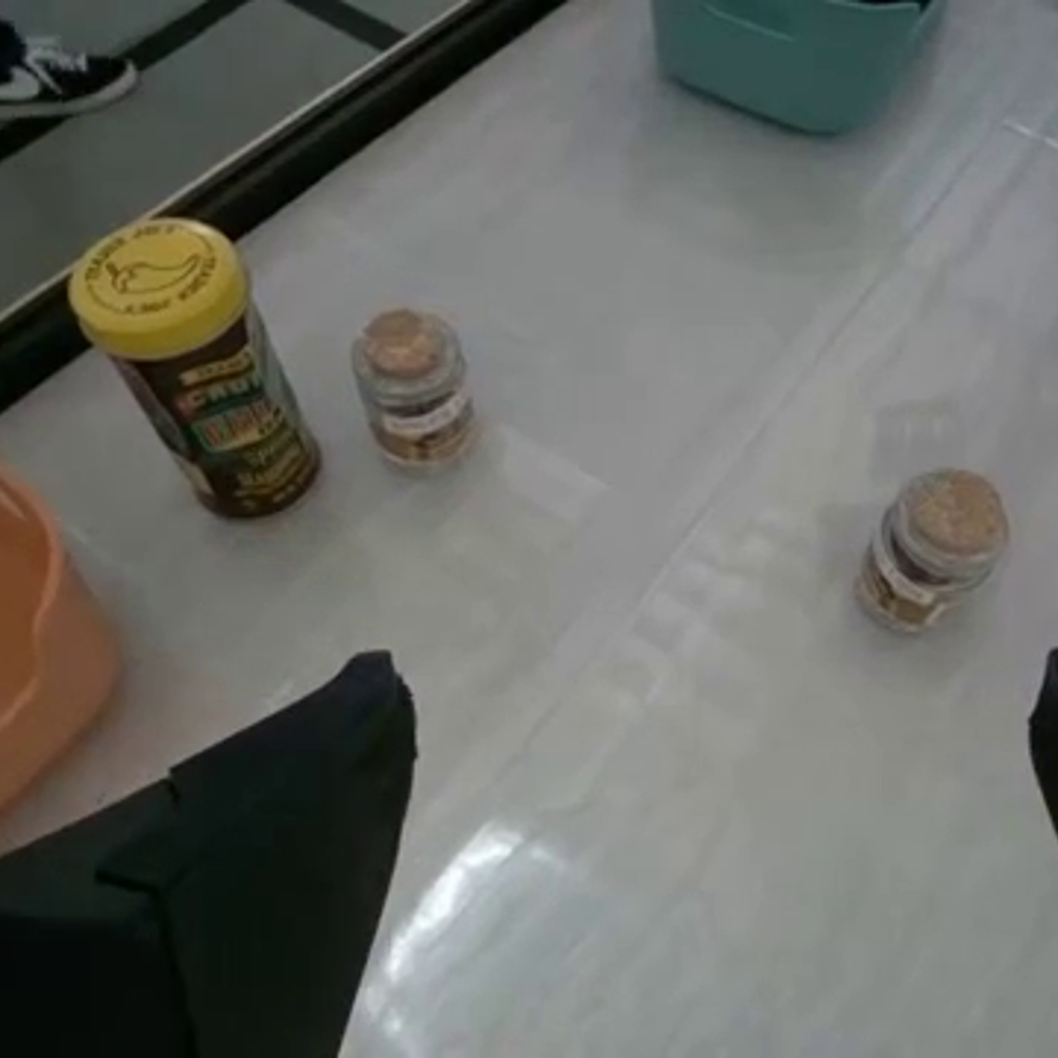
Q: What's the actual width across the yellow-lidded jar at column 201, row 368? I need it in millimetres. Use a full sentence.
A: The span of the yellow-lidded jar at column 201, row 368 from edge to edge is 46 millimetres.
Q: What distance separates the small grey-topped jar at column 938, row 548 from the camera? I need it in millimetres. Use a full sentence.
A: Seen from the camera, the small grey-topped jar at column 938, row 548 lies at a depth of 313 millimetres.
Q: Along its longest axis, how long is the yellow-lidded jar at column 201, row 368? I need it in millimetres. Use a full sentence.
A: At its longest, the yellow-lidded jar at column 201, row 368 measures roughly 113 millimetres.
